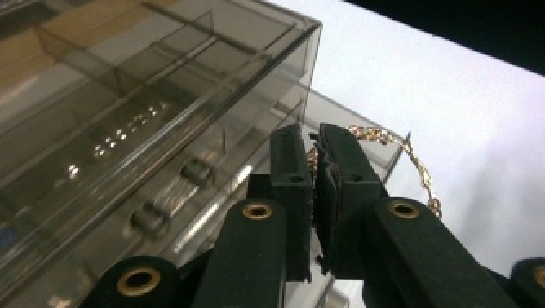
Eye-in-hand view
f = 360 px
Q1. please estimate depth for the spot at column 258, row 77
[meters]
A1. Its depth is about 0.156 meters.

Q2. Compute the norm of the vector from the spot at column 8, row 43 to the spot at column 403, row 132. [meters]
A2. Approximately 0.267 meters.

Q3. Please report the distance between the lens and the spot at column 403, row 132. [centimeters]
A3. I'd estimate 28.5 centimeters.

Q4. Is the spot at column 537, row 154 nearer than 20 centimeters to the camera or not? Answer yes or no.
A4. no

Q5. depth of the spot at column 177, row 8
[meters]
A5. About 0.222 meters.

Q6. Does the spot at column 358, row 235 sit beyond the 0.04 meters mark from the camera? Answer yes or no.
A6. yes

